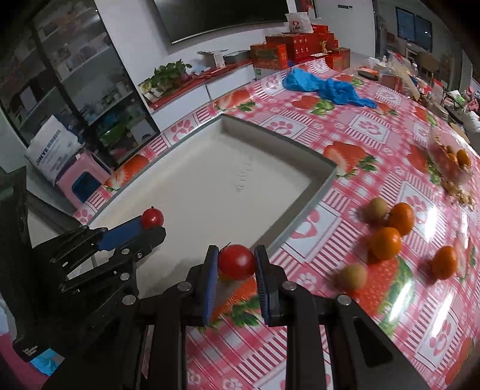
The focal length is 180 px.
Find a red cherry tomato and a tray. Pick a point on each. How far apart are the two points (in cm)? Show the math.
Red cherry tomato: pixel (235, 259), depth: about 10.8 cm
Tray: pixel (235, 182), depth: about 23.5 cm
Gap in the image plane: about 6.2 cm
Depth gap = 23.5 - 10.8 = 12.7 cm
Distance = sqrt(gap in the image plane^2 + depth gap^2) = sqrt(6.2^2 + 12.7^2) = 14.1 cm
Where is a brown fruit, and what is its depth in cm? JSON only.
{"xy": [352, 278], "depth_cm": 12.6}
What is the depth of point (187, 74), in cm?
133.0
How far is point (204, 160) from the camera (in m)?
0.273
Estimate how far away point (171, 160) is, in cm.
27.1
